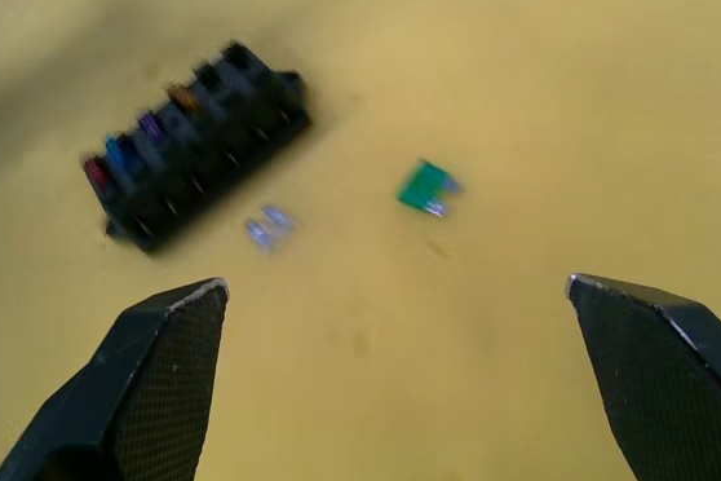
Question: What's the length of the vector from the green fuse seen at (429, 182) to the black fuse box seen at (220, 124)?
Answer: The distance is about 0.088 meters.

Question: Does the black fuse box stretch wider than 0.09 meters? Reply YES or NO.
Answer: NO

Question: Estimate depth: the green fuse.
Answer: 0.180 meters from the camera.

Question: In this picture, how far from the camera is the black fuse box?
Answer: 0.204 meters, roughly.

